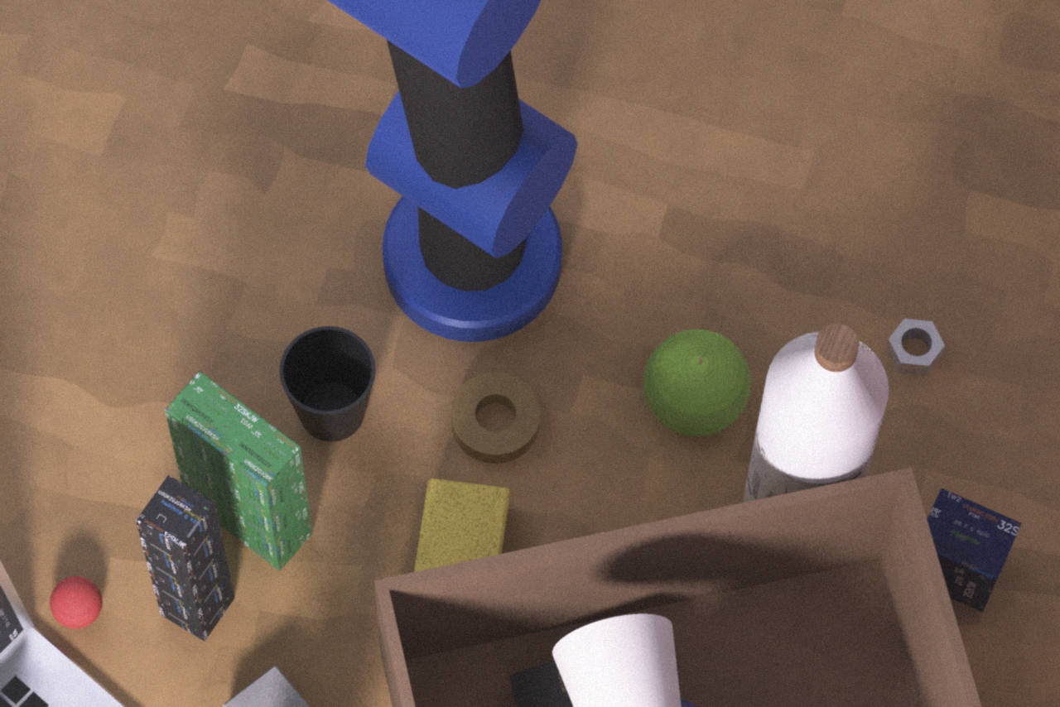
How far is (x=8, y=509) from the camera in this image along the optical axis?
2648mm

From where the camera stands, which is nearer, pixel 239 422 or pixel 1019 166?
pixel 239 422

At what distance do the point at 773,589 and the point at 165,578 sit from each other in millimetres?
470

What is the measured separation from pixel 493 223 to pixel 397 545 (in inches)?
11.31

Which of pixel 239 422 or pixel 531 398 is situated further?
pixel 531 398

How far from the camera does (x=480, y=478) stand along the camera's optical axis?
8.737 ft

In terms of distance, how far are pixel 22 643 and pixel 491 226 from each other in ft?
1.583

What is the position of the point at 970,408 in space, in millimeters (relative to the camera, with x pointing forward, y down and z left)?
(2691, 43, -348)

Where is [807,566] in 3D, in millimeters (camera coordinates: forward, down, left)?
(2614, 163, -212)

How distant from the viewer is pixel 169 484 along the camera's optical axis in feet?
7.992

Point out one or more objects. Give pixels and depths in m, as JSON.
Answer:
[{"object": "box", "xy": [970, 546], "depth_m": 2.567}, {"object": "cup", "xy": [328, 381], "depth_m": 2.687}]

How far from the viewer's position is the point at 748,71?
2808 millimetres

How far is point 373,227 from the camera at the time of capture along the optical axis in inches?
108.19

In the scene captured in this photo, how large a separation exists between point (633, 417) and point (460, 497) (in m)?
0.162

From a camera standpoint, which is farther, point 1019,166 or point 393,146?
point 1019,166

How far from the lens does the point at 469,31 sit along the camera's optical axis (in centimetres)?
218.3

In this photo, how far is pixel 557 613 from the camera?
2.580 metres

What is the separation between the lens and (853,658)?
8.546 ft
